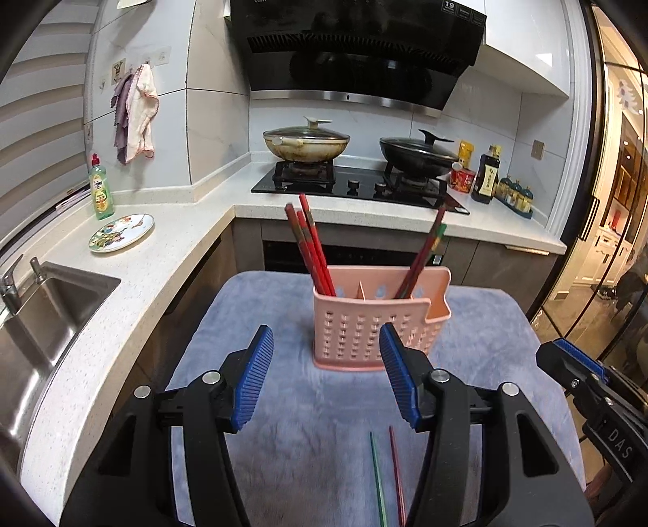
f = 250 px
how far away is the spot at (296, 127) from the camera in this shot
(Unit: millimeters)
828 mm

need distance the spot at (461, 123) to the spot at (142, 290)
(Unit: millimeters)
1425 mm

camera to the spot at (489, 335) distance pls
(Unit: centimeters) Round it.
40 cm

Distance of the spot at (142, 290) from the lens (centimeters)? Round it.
35 cm

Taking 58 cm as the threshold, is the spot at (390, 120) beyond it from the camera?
yes

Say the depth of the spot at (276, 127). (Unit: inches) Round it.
42 in

